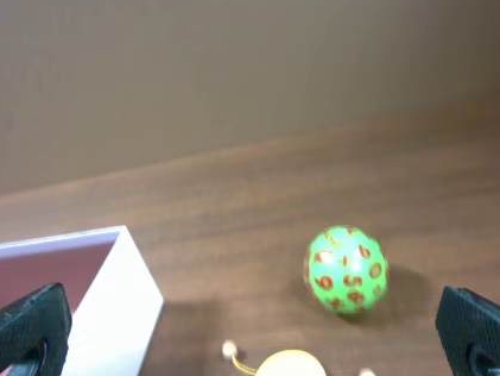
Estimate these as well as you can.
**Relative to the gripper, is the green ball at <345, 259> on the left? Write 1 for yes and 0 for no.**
0

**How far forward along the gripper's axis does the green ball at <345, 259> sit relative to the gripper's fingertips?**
15.4 cm forward.

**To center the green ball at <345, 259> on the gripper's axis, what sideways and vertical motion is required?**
5.8 cm right; 11.0 cm down.

